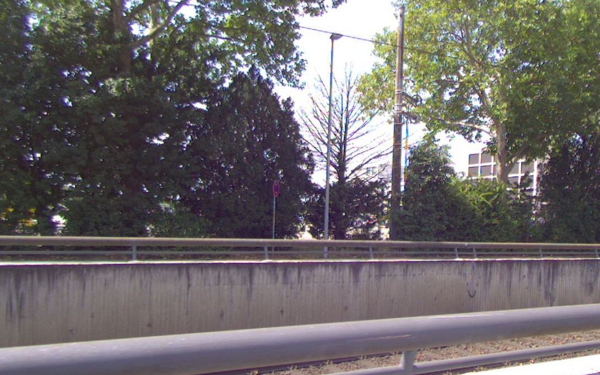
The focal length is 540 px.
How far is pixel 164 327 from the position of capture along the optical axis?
955cm

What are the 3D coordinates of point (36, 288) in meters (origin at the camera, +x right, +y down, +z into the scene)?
(-4.04, 1.52, 8.79)

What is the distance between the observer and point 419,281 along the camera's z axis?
39.1 ft

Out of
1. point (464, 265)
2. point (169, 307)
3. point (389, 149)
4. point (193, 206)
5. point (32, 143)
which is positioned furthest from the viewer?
point (389, 149)

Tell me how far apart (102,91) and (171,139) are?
289 cm

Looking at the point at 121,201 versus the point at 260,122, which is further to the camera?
the point at 260,122

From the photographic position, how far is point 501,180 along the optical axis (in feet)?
86.7

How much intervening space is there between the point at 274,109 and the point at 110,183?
21.4 feet

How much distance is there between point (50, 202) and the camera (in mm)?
20168

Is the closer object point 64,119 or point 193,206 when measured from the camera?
point 64,119

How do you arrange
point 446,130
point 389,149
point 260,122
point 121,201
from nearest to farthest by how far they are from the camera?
point 121,201, point 260,122, point 389,149, point 446,130

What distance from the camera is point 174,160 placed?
20.7 meters

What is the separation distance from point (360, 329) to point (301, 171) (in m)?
12.2

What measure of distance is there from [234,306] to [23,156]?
1266cm

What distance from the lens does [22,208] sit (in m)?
18.8

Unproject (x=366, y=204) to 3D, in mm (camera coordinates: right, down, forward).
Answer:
(2932, 698, 23579)

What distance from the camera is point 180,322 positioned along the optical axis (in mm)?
9614

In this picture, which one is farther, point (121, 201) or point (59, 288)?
point (121, 201)

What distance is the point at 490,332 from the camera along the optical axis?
10799 mm

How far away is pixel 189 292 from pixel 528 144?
24.9 meters

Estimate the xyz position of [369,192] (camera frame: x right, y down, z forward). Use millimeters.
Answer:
(3102, 193, 23862)

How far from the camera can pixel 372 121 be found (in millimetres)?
25016

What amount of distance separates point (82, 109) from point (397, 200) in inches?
545
